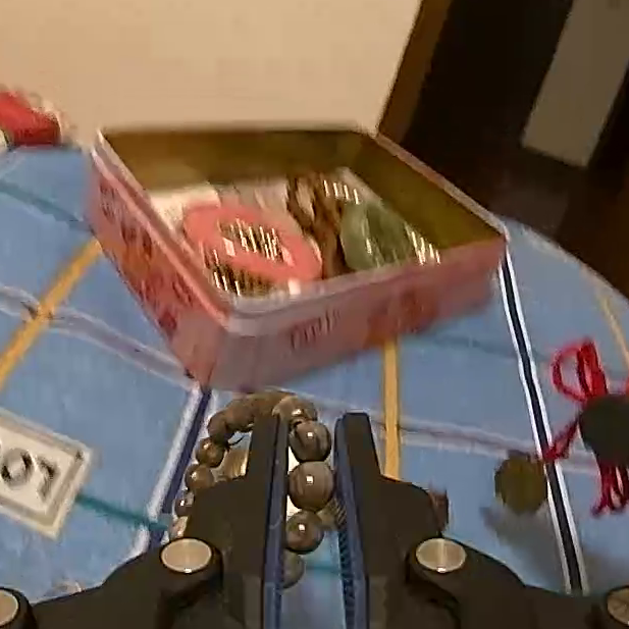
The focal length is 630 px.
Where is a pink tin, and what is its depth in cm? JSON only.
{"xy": [226, 339], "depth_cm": 23.6}
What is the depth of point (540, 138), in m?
3.090
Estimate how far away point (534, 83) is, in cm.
292.0
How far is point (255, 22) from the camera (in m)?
1.277
